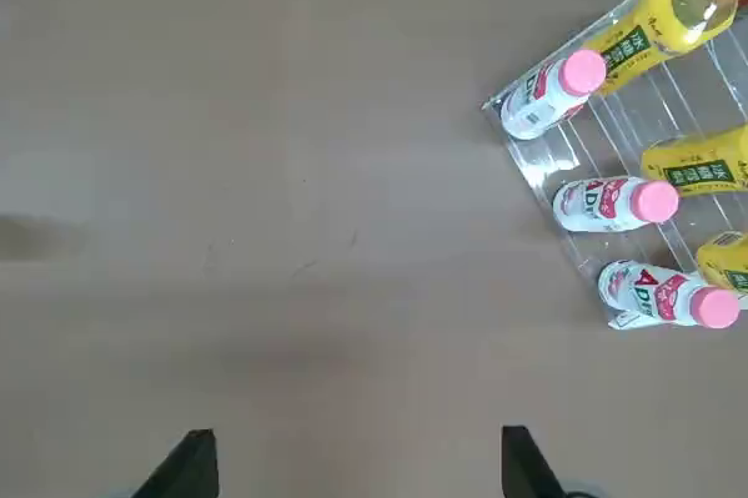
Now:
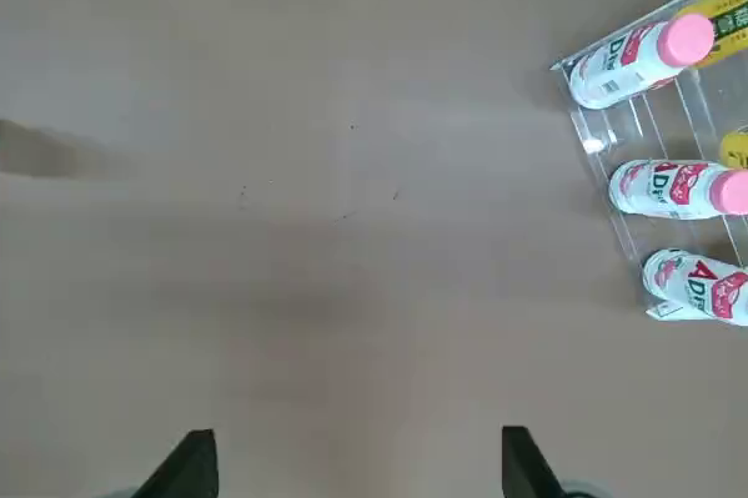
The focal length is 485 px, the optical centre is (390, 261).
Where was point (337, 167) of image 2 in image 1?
[295, 220]
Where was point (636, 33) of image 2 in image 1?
[543, 69]
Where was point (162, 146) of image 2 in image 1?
[129, 219]
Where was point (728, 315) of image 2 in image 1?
[672, 316]
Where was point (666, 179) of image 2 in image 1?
[595, 196]
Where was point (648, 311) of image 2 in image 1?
[610, 323]
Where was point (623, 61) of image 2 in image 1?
[535, 95]
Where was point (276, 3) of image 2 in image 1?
[223, 78]
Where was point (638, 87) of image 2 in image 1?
[554, 117]
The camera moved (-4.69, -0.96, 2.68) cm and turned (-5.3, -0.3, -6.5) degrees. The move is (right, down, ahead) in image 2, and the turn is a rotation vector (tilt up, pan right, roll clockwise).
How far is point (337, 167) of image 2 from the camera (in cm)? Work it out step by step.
In image 1: (295, 220)
Lens distortion: small
Without the rotation = (295, 220) rotated by (5.3, 0.3, 6.5) degrees = (304, 164)
Parallax in x = 304 - 337 = -33 px
Pixels from centre = 304 - 390 = -86 px
Depth = (focal length * move right - pixels from centre * move ahead) / parallax = (485 * (-4.69) - (-86) * 2.68) / (-33) = (-2274.65 - (-230.48)) / (-33) = -2044.17 / (-33) = 61.9 cm
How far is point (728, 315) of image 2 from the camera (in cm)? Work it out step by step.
In image 1: (672, 316)
Lens distortion: small
Without the rotation = (672, 316) rotated by (5.3, 0.3, 6.5) degrees = (667, 303)
Parallax in x = 667 - 728 = -61 px
Pixels from centre = 667 - 390 = 277 px
Depth = (focal length * move right - pixels from centre * move ahead) / parallax = (485 * (-4.69) - 277 * 2.68) / (-61) = (-2274.65 - 742.36) / (-61) = -3017.01 / (-61) = 49.5 cm
